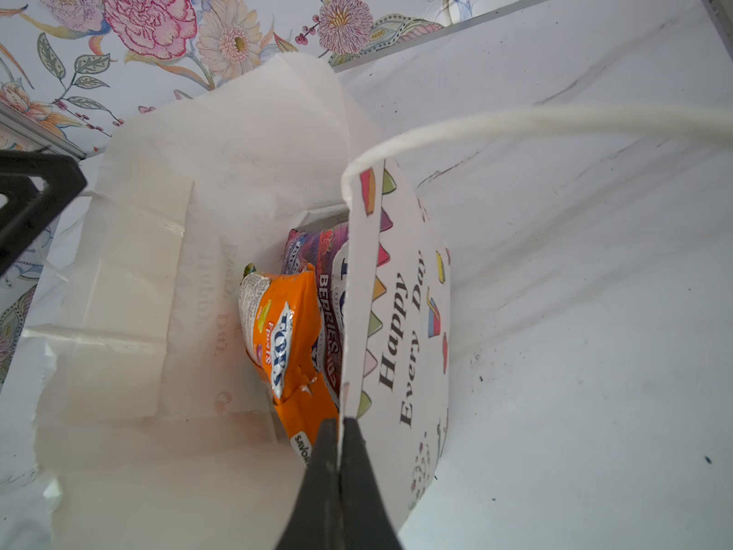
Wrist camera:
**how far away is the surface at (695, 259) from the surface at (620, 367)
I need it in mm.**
112 mm

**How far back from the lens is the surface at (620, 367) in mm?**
295 mm

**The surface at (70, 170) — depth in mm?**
136 mm

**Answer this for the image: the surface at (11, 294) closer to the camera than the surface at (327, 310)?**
no

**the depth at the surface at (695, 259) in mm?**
302 mm

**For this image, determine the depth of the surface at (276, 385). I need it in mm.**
163 mm

